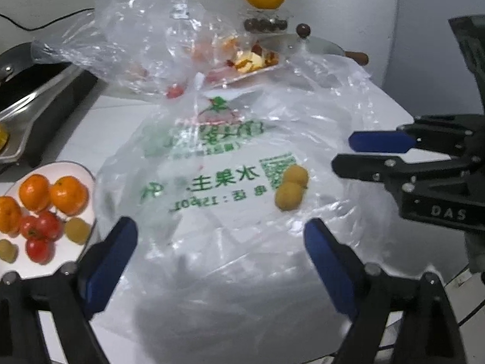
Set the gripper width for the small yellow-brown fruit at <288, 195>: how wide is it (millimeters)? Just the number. 26
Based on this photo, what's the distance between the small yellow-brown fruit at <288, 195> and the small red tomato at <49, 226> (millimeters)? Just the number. 233
